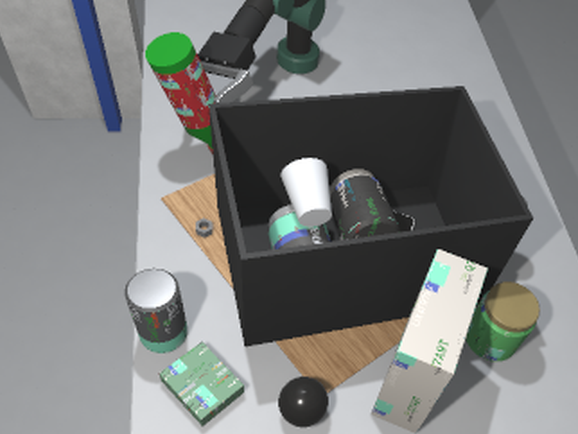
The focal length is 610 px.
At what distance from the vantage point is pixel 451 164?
977mm

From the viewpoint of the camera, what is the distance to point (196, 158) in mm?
1103

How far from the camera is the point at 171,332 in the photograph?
0.828 m

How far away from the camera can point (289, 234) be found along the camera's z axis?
896mm

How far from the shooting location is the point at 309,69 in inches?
49.46

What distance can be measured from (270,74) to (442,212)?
1.515ft

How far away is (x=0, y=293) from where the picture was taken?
6.432 feet

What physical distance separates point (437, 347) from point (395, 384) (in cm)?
8.9

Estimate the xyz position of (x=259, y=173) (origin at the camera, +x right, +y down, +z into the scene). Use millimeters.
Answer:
(-44, -67, 974)

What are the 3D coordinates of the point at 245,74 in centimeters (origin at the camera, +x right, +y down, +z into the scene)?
(-6.6, -22.3, 100.7)

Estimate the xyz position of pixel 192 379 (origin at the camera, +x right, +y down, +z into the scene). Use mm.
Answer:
(-127, 217, 814)

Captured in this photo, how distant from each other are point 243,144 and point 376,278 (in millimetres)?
286

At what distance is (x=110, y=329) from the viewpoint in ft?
6.217

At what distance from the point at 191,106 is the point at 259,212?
0.638ft

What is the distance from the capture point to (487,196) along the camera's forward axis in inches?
34.15

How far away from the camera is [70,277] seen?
2.006 meters
